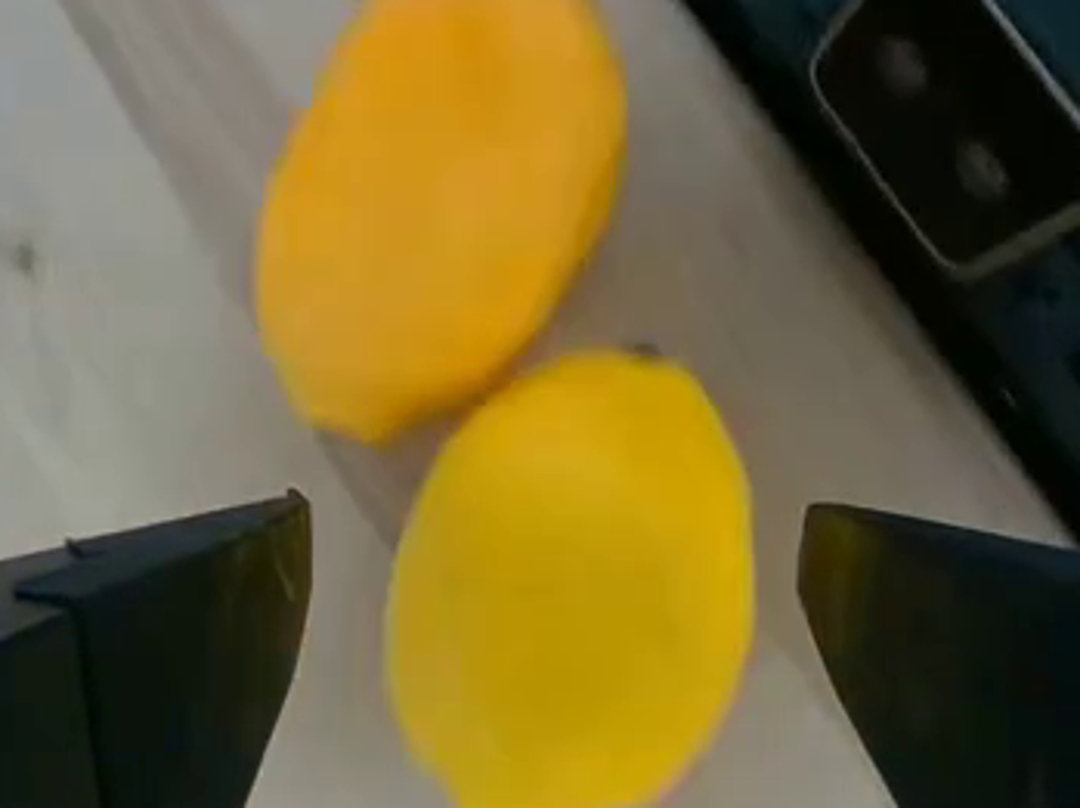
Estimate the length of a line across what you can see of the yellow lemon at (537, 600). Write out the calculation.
True size ≈ 4.8 cm
Edge pixels: (391, 600), (750, 600)
Size in the image = 750 - 391 = 359 px
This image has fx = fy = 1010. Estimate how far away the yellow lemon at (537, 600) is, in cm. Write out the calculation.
Depth = focal length · true size / size in the image = 1010 · 4.8 / 359 = 13.5 cm
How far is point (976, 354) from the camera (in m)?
0.169
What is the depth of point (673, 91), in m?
0.184
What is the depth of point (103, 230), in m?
0.186
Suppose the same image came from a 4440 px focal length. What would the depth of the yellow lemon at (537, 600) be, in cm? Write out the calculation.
Depth = focal length · true size / size in the image = 4440 · 4.8 / 359 = 59.4 cm
